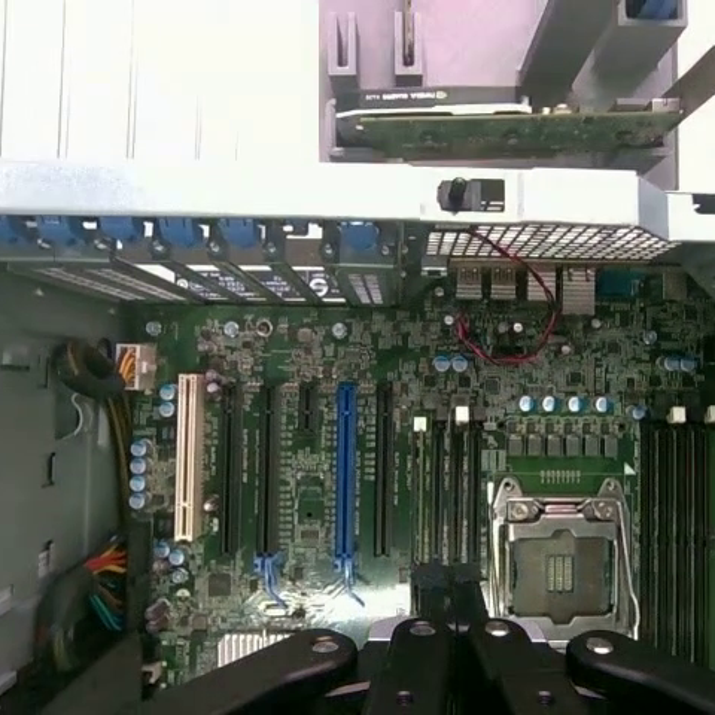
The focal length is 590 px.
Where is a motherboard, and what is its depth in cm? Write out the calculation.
Position in the image: (325, 450)
Edge pixels: (132, 496), (712, 460)
Size in pixels = √((712 - 132)² + (496 - 460)²) = 581 px
Actual size ≈ 31.1 cm
Depth = focal length · actual size / size in pixels = 590 · 31.1 / 581 = 31.6 cm
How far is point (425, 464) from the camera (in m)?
0.316
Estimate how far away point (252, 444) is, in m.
0.315
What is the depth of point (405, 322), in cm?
32.1
